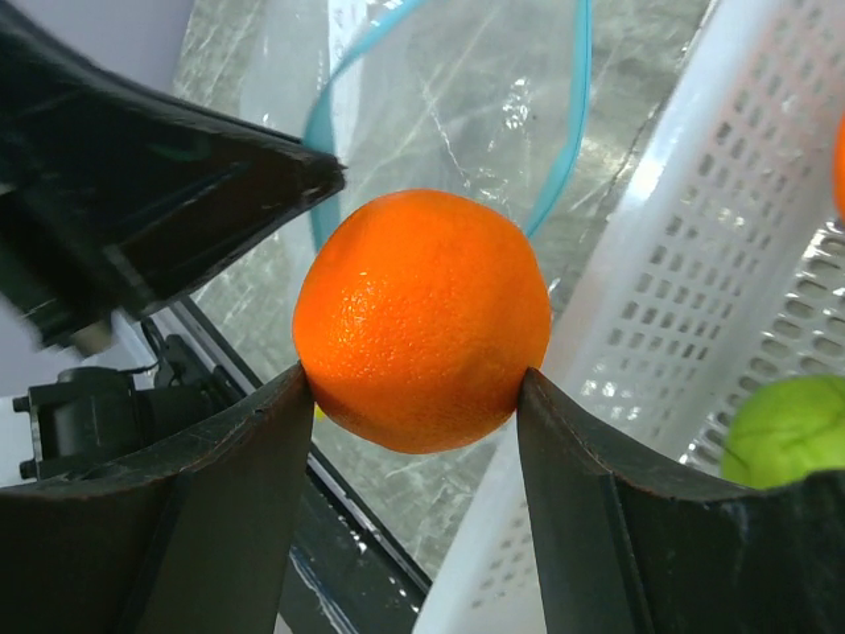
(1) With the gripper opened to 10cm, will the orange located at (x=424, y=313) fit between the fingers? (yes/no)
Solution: yes
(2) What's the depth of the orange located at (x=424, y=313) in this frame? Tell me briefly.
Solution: The camera is 12.1cm from the orange located at (x=424, y=313).
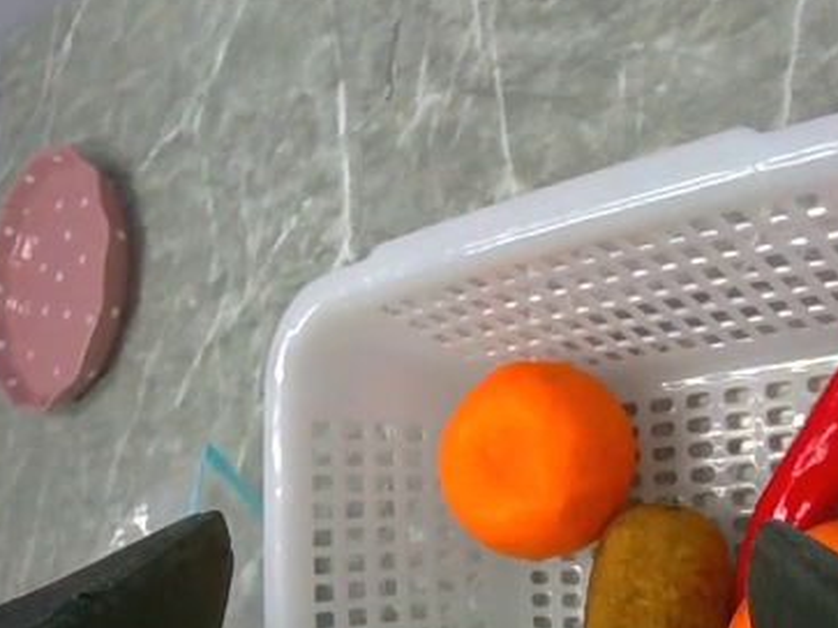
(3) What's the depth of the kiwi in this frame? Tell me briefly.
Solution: The camera is 29.5cm from the kiwi.
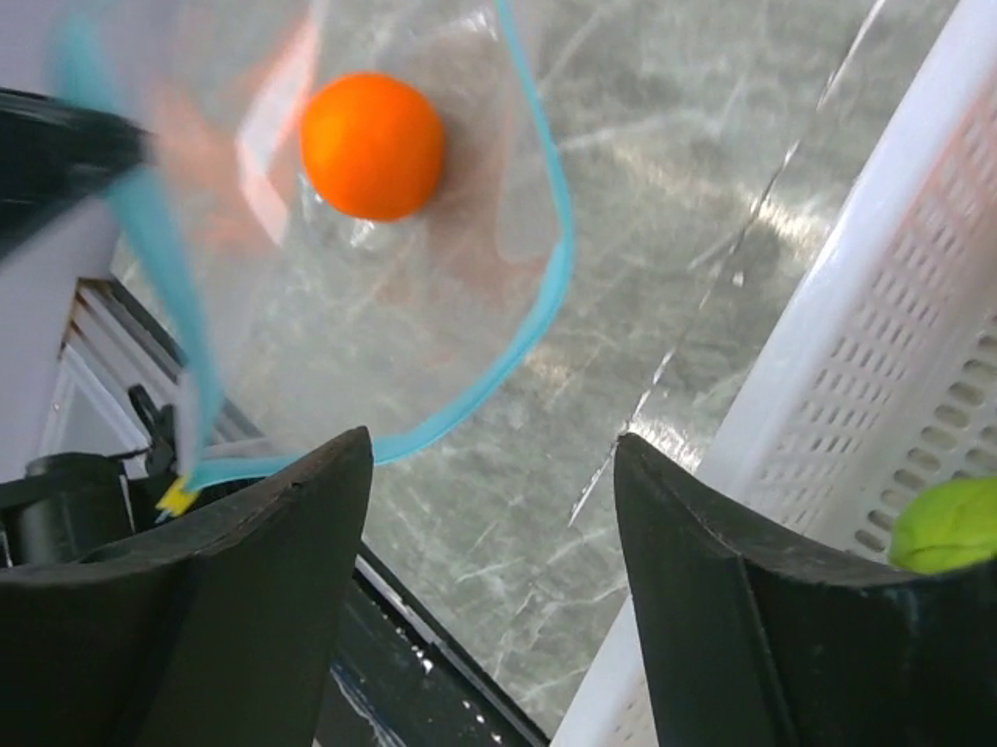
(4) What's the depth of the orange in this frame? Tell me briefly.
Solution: The camera is 31.6cm from the orange.
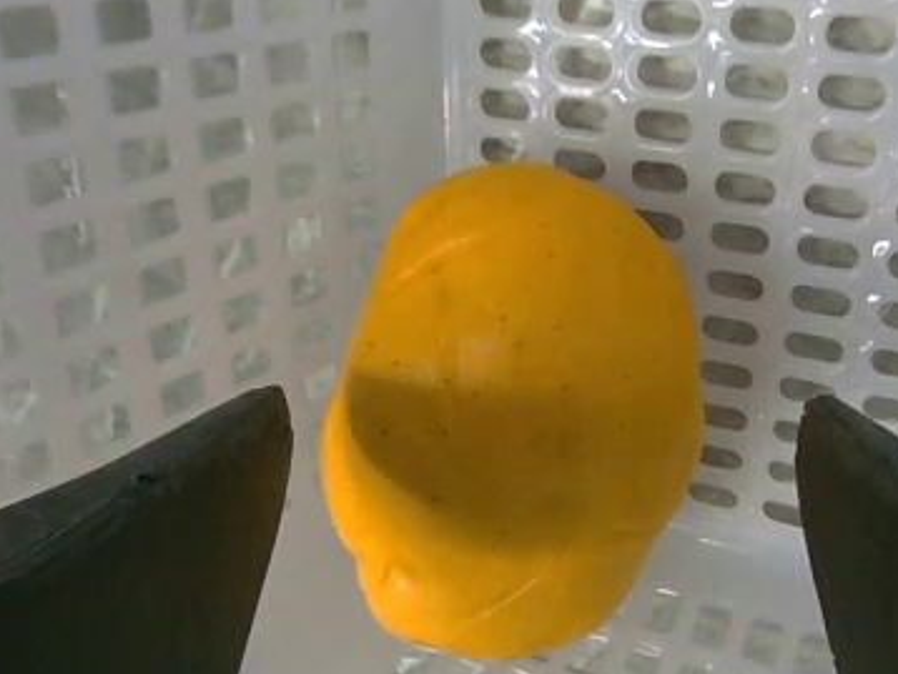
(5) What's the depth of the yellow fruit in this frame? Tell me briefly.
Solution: The camera is 14.4cm from the yellow fruit.
